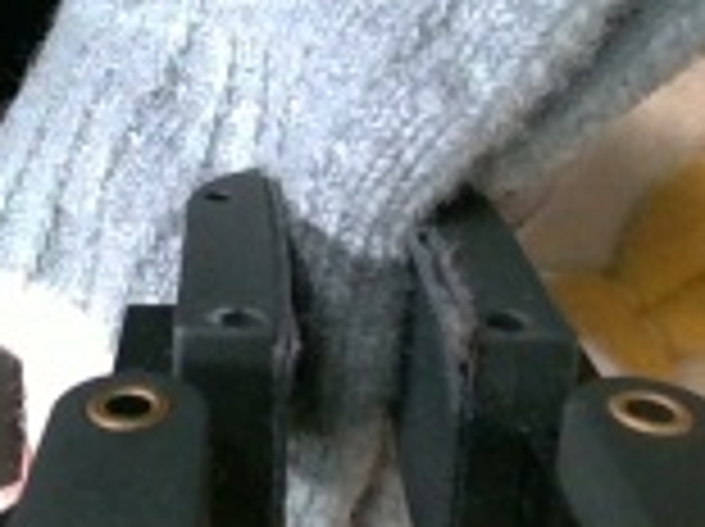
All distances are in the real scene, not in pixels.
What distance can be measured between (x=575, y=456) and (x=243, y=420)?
0.023 meters

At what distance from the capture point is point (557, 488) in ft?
0.245

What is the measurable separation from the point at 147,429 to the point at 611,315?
0.137m

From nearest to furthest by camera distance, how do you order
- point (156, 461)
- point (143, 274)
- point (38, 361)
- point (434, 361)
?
point (156, 461) < point (434, 361) < point (143, 274) < point (38, 361)

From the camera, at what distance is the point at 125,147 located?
0.121 metres

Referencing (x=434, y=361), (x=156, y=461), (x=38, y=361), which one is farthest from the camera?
(x=38, y=361)

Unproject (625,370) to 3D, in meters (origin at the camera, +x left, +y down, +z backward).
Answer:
(-0.046, 0.018, -0.180)

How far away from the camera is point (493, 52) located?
0.092 metres

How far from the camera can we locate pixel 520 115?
0.303ft

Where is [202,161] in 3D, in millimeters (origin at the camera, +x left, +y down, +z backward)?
(17, -12, -110)

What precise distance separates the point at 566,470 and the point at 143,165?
6.7 centimetres

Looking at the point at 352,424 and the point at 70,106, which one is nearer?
the point at 352,424

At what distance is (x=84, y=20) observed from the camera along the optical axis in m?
0.147

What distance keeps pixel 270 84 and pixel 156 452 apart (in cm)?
5.5

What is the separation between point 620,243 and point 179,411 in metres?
0.144

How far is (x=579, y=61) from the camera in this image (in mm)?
93

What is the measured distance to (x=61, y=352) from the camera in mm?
132

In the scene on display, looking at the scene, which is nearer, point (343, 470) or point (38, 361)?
point (343, 470)

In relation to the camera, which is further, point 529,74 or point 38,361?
point 38,361

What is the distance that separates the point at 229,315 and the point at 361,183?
2.4 cm

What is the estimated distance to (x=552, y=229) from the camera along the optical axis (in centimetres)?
19.4

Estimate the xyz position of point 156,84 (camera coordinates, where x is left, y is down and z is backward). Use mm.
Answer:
(25, -23, -122)

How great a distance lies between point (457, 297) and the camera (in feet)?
0.275
